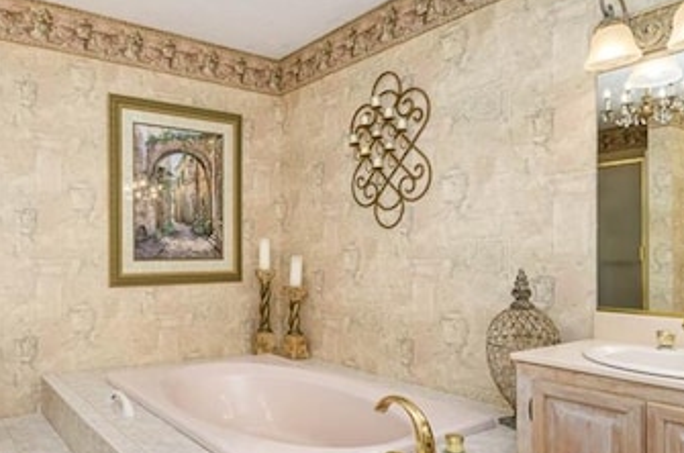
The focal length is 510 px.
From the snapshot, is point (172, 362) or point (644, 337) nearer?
point (644, 337)

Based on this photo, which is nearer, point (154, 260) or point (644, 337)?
point (644, 337)

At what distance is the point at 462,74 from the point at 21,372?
2791 mm

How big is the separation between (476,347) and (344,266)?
1014mm

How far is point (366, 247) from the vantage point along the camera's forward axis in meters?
3.08

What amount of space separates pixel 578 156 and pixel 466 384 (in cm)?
113

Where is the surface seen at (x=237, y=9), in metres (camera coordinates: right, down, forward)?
(-0.62, -1.23, 2.92)

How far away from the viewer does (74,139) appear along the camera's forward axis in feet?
9.02

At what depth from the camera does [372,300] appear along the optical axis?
3028 mm

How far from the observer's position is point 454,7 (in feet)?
8.86

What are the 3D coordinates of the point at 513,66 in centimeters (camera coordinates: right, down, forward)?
(72, -70, 247)

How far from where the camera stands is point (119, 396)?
2.09 meters

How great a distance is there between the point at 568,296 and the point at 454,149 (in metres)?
0.87

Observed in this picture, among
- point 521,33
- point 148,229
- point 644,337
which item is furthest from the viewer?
point 148,229

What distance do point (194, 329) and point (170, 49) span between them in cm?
182

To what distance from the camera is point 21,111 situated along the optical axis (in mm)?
2565

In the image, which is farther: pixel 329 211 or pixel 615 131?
pixel 329 211

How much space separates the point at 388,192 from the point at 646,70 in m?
1.24

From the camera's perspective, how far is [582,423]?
1.64 metres

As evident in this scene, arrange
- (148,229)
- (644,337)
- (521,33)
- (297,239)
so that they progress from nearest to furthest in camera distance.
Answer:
(644,337) → (521,33) → (148,229) → (297,239)

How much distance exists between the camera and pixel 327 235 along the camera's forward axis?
3346 mm

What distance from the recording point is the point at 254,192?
3.57 metres

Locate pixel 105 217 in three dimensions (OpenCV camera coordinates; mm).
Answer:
(-1433, -53, 2842)
